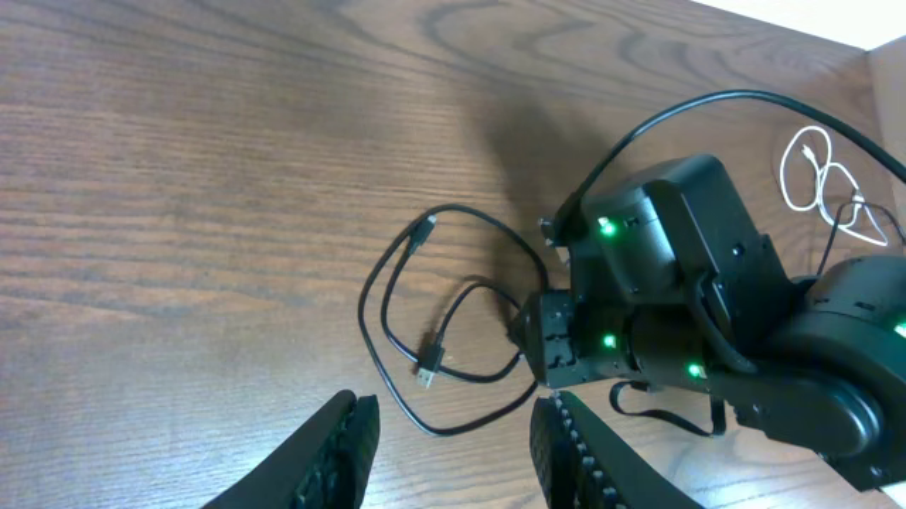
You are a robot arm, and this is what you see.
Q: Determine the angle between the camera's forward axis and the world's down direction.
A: about 25 degrees
